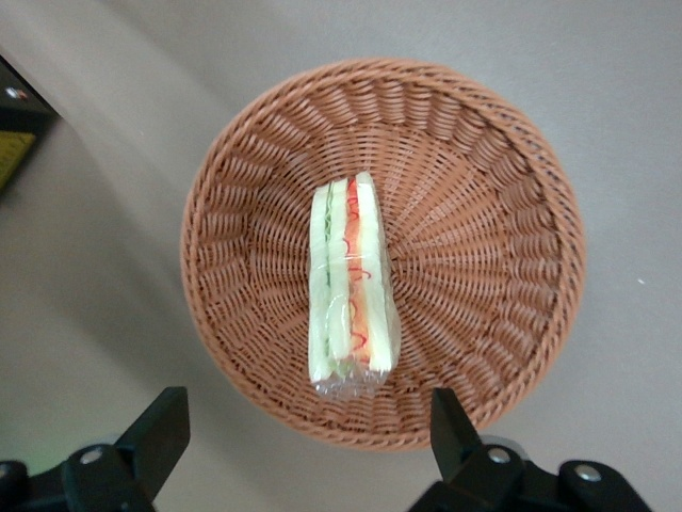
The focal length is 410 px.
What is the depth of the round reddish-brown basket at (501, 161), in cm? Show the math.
True size ≈ 28.9 cm
Opposite edges: (194, 318), (571, 189)
Size in pixels = sqrt((571 - 194)^2 + (318 - 189)^2) = 398 px
Distance from the camera = focal length * true size / size in pixels = 410 * 28.9 / 398 = 29.8 cm
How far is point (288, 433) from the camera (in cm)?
40.4
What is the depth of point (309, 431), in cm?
33.7
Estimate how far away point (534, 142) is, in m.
0.265
